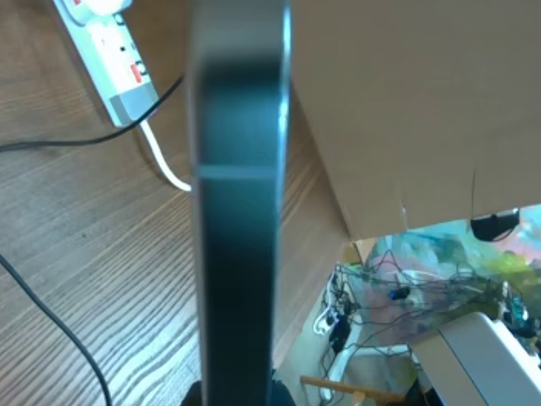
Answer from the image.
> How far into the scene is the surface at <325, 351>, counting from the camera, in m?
2.457 meters
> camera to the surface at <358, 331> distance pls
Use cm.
269.3 centimeters
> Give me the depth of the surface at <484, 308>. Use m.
2.279 meters
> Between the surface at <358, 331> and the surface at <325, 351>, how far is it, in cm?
31.7 centimeters
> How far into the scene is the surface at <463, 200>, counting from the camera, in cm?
84.3 centimeters
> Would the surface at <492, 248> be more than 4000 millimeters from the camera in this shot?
no
